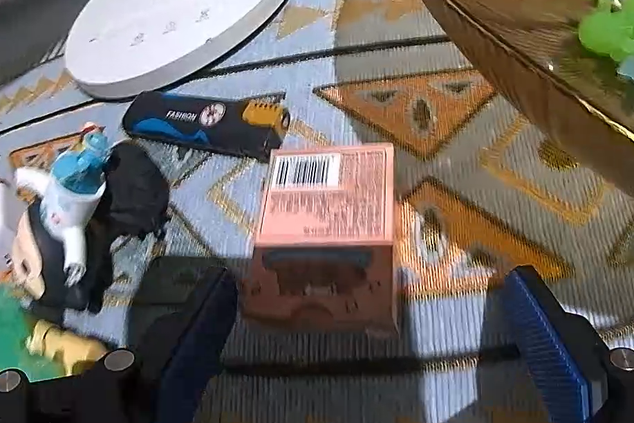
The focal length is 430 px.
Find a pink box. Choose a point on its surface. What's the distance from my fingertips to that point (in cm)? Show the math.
Where the fingertips would meet: at (368, 277), depth ≈ 12.9 cm
Pink box: at (323, 239), depth ≈ 11.7 cm
Forward = object depth - fingertip depth = 11.7 - 12.9 = -1.2 cm
Right of the fingertips ≈ -1.2 cm
Down from the fingertips ≈ -1.4 cm
Distance = √(forward² + right² + down²) = √((-1.2)² + (-1.2)² + (-1.4)²) = 2.2 cm
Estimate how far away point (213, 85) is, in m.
0.187
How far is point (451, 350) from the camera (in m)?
0.112
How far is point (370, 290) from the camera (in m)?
0.109
